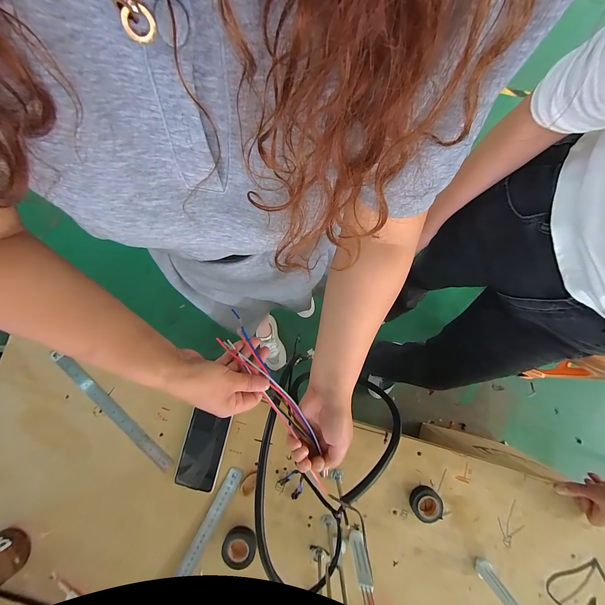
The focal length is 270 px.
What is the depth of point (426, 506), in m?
0.48
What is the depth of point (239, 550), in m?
0.47
